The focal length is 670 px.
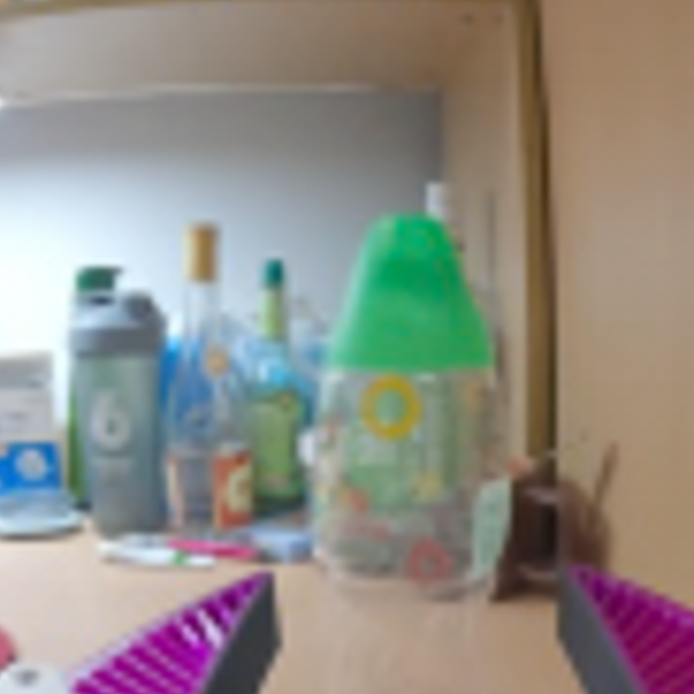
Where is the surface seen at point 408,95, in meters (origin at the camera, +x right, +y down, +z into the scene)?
(0.076, -0.332, 0.837)

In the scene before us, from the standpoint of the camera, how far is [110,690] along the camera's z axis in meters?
0.101

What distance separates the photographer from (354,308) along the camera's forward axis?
202 millimetres

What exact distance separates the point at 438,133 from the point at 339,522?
0.740 m

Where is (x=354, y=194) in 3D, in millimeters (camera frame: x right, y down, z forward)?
(8, -195, 844)

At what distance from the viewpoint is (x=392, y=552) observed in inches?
7.53

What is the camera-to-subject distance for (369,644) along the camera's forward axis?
199 mm

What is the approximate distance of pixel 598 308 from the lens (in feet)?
1.406

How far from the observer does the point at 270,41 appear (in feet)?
1.876

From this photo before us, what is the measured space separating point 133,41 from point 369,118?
372 mm

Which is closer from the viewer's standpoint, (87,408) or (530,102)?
(530,102)

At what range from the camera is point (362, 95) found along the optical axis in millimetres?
834

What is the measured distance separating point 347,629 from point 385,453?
0.209 feet

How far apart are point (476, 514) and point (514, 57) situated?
424mm

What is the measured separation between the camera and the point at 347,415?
0.195m

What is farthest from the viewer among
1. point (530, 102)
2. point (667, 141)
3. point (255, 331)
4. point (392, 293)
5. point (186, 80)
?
point (186, 80)

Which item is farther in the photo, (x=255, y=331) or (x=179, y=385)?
(x=255, y=331)

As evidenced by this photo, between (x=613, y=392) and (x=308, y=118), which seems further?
(x=308, y=118)

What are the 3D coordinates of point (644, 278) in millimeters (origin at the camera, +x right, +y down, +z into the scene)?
(174, -40, 363)

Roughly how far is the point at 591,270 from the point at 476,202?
205mm

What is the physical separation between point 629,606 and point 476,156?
550mm

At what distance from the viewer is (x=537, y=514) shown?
1.492ft

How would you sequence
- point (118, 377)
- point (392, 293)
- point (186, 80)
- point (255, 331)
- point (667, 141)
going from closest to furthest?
1. point (392, 293)
2. point (667, 141)
3. point (118, 377)
4. point (255, 331)
5. point (186, 80)
